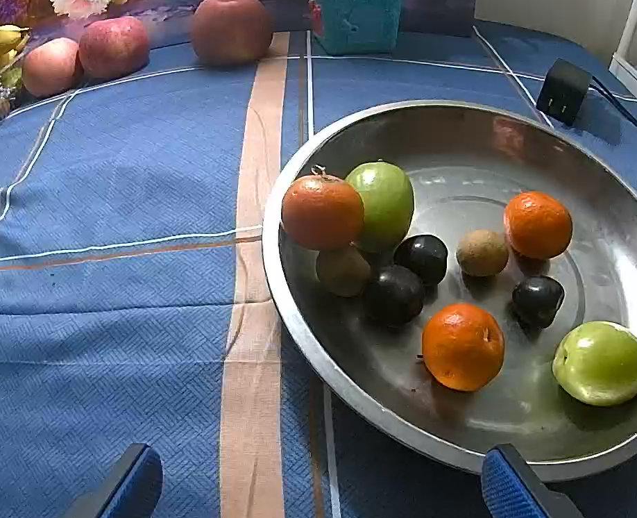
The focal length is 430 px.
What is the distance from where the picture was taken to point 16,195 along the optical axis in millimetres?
272

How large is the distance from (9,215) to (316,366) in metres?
0.27

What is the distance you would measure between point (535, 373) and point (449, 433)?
5.8cm

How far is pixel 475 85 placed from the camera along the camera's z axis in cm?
35.3

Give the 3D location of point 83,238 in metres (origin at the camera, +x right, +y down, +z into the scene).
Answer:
(-0.147, -0.018, 0.240)

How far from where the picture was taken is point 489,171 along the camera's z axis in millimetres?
268

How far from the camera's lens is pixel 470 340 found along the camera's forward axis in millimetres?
159

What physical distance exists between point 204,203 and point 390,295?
0.13 metres

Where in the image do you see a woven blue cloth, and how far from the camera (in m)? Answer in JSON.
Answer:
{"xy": [112, 242], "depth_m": 0.236}

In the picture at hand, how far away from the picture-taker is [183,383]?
0.18 meters

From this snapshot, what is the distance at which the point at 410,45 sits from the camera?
406mm

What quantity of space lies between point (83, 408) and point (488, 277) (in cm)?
21.7

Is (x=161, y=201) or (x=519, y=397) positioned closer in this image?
(x=519, y=397)

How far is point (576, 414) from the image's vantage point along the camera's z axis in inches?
6.44

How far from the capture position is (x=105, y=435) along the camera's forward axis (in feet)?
0.54

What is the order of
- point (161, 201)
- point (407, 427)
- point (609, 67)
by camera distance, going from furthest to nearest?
point (609, 67)
point (161, 201)
point (407, 427)

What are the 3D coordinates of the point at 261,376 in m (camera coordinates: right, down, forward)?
(-0.025, 0.052, 0.182)

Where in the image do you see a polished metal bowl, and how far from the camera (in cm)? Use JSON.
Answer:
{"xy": [626, 242], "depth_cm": 21.8}

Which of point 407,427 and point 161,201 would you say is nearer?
point 407,427
